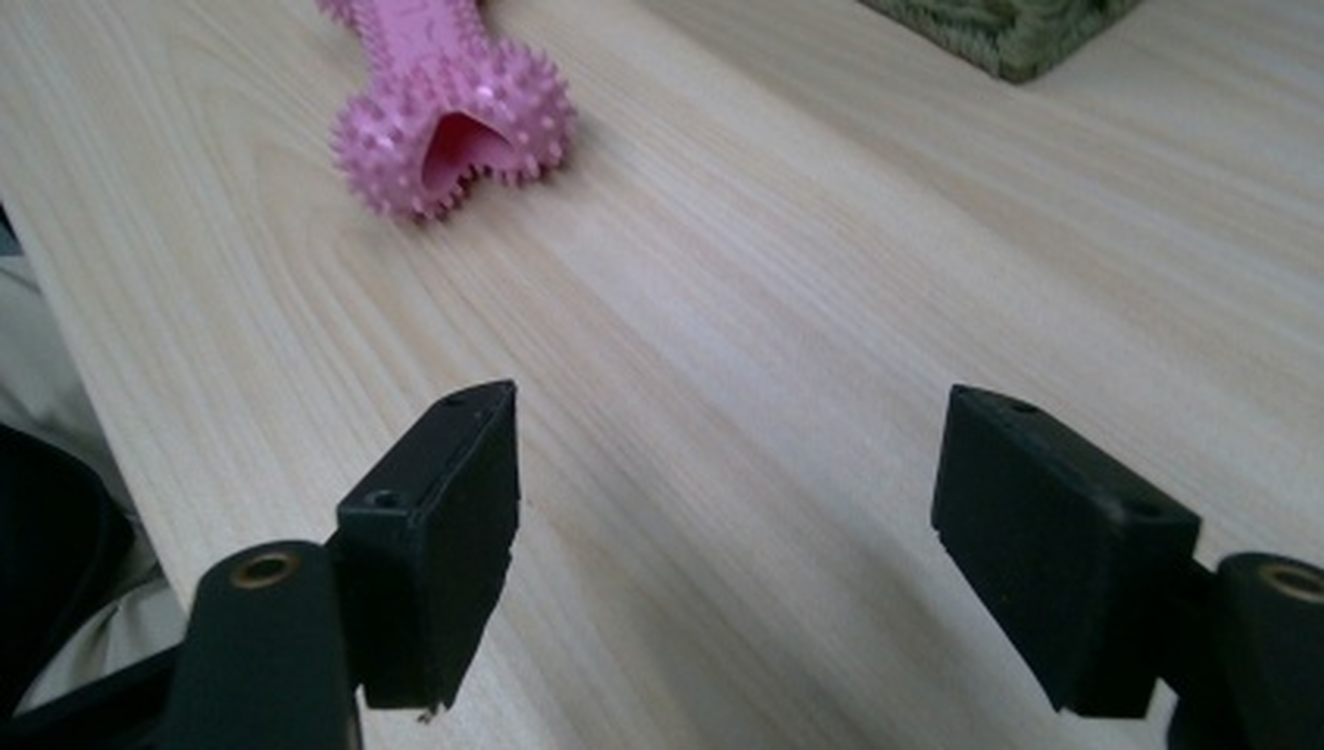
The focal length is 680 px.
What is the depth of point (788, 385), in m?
0.141
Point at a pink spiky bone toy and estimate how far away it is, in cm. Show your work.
Location: (460, 114)
Edge pixels: (341, 113), (568, 88)
Size in pixels = √((568 - 341)² + (113 - 88)²) = 228 px
Physical size ≈ 5.3 cm
Depth = focal length · physical size / size in pixels = 680 · 5.3 / 228 = 15.8 cm
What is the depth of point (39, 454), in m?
0.272
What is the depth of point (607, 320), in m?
0.155
